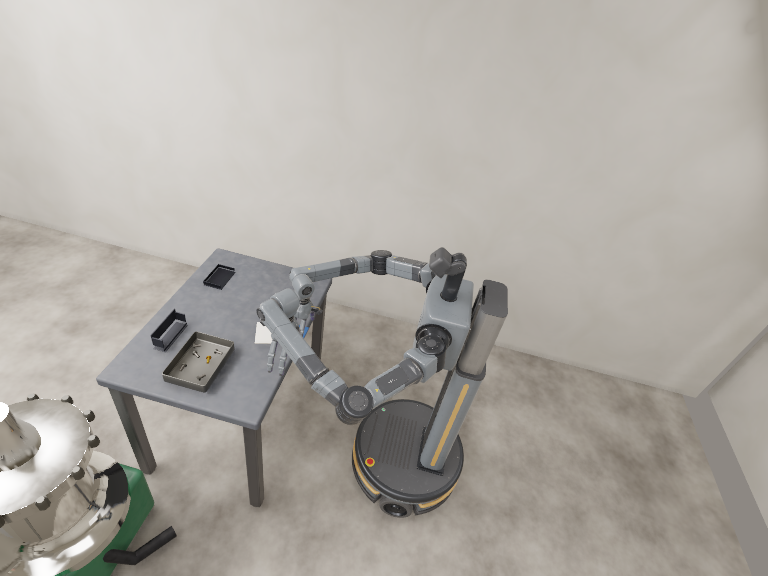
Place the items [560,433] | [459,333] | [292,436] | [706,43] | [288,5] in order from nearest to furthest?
1. [459,333]
2. [706,43]
3. [288,5]
4. [292,436]
5. [560,433]

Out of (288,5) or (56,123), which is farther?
(56,123)

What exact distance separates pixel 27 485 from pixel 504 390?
261.0 centimetres

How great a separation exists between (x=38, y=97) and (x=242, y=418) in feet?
9.11

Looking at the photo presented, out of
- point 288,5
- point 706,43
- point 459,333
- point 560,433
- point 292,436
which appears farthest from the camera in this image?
point 560,433

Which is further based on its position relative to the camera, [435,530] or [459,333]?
[435,530]

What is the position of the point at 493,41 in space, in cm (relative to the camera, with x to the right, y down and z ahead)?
(54.7, -123.0, 222.8)

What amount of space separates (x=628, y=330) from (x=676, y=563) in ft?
4.55

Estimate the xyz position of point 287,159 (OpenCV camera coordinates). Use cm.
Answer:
(-62.0, -82.5, 286.6)

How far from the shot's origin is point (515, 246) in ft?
9.51

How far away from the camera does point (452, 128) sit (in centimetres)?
252.8

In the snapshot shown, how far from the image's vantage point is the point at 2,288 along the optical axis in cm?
314.2

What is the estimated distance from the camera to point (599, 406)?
3142mm

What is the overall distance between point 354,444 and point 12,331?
2.35m

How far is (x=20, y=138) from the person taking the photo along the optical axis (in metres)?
3.22

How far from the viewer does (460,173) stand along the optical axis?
2.68m

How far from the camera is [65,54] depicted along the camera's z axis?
108.37 inches

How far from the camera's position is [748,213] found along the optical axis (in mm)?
2467

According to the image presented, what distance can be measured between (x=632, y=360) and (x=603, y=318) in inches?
18.33

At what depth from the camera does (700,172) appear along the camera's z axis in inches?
94.15

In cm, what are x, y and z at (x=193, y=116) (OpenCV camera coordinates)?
(-120.5, -108.5, 282.3)

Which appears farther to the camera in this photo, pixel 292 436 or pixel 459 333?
pixel 292 436

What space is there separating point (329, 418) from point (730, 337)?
8.830ft
